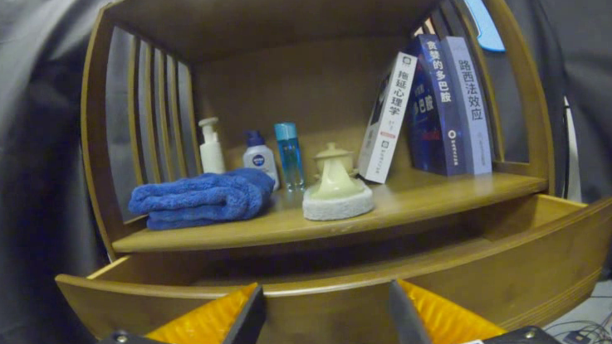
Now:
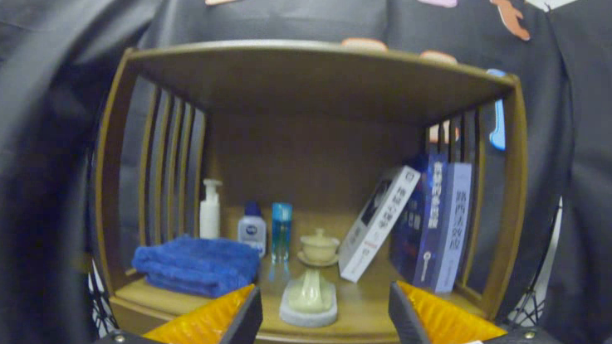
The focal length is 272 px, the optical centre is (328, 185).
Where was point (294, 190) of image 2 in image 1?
[294, 115]
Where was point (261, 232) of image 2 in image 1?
[270, 161]
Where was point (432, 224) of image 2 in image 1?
[445, 98]
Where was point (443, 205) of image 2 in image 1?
[450, 77]
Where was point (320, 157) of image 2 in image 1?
[313, 79]
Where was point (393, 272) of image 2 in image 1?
[419, 173]
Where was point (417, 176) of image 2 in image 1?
[414, 59]
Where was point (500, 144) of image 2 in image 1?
[491, 45]
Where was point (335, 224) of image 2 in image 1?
[345, 138]
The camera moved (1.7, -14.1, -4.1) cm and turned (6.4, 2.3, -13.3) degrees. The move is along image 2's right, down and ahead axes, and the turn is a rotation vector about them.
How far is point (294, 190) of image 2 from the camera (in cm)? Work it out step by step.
In image 1: (294, 115)
Lens distortion: too large to triangulate
Estimated depth ≈ 64.9 cm
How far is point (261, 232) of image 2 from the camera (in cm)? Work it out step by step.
In image 1: (270, 161)
Lens distortion: too large to triangulate
Estimated depth ≈ 57.5 cm
